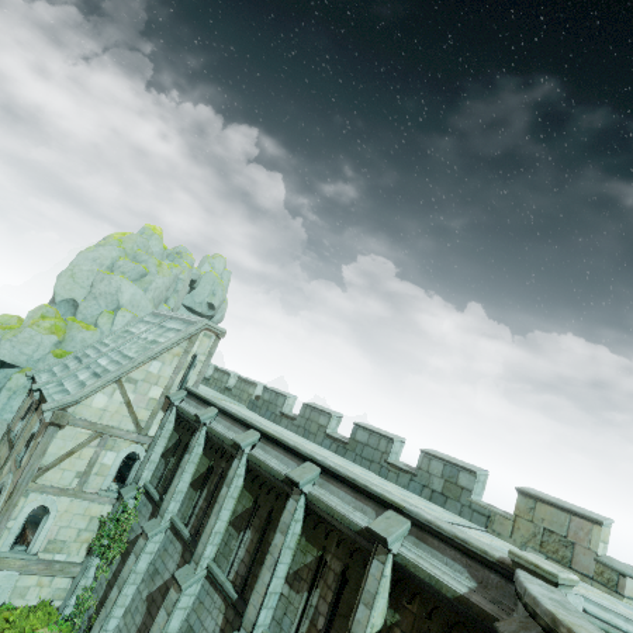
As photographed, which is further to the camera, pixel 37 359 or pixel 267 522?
pixel 37 359

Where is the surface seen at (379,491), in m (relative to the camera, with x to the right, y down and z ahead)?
(1.66, 4.40, 12.01)

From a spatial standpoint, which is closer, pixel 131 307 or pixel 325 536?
pixel 325 536

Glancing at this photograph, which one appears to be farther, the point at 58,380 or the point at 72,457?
the point at 58,380

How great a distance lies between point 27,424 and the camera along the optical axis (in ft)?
78.3

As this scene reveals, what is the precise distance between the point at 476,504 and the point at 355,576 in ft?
14.3

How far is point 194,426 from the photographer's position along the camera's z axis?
21275 mm

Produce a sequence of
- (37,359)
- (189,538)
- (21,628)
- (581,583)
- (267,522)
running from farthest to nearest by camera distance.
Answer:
(37,359)
(21,628)
(189,538)
(267,522)
(581,583)

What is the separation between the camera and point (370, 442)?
704 inches

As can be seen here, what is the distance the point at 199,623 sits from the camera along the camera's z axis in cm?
1545

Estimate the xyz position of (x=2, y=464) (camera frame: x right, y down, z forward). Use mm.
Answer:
(-15219, 7033, 24281)

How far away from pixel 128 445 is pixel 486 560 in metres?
17.9

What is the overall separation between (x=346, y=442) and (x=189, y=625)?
759cm

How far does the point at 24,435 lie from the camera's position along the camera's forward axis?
2358cm

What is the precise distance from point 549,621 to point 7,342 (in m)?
35.7

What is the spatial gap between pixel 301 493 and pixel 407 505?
3.70m

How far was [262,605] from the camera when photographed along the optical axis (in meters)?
13.3

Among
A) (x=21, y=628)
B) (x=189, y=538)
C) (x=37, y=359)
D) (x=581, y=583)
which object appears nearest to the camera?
(x=581, y=583)

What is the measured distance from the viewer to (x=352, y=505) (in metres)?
12.7

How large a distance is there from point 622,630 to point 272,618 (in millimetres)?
8751

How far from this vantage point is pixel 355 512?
40.8ft

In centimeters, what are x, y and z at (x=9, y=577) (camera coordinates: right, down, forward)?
(-1199, 1009, 2009)

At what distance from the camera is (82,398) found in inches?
830
